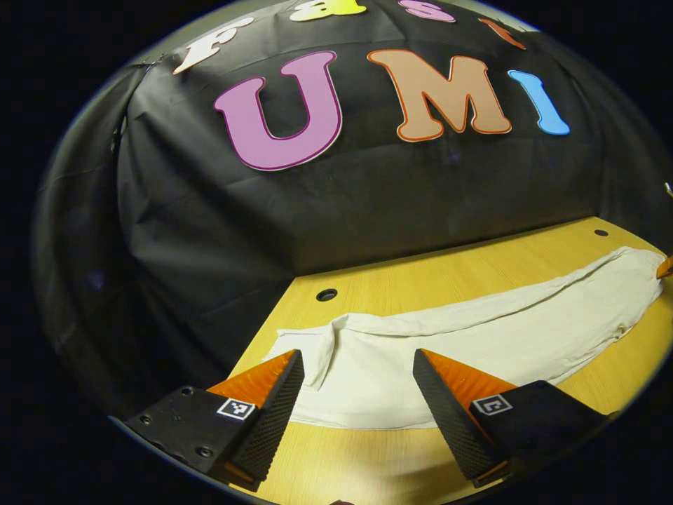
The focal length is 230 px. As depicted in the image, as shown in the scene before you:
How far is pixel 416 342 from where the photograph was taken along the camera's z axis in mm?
278

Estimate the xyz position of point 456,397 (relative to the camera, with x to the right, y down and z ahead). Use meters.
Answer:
(0.053, 0.076, 0.071)

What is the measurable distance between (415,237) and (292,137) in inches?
15.45

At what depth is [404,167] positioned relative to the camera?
0.435m

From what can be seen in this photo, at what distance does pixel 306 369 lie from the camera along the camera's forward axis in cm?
28.4

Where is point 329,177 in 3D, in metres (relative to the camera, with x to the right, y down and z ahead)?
(-0.018, -0.182, 0.458)

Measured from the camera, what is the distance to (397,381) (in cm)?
22.1

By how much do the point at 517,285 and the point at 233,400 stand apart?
0.458 metres

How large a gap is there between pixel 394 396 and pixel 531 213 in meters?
0.651

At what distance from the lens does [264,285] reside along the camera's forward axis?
61.9 cm

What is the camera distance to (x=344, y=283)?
562mm

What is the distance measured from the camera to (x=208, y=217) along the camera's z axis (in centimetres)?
50.4

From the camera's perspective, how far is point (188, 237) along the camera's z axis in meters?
0.522

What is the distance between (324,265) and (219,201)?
1.090 feet

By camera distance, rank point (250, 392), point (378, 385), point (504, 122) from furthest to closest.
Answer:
1. point (504, 122)
2. point (378, 385)
3. point (250, 392)

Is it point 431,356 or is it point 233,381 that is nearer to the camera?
point 233,381

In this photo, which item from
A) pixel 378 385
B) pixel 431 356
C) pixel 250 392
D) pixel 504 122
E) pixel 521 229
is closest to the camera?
pixel 250 392

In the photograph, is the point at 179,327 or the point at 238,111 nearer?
the point at 238,111

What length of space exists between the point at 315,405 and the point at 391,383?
9.9cm

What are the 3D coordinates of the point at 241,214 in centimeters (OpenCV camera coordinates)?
(-23.4, -10.4, 50.9)

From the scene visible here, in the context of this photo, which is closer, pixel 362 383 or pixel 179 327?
pixel 362 383

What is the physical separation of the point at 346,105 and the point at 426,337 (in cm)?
49.6

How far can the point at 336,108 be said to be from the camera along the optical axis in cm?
36.7
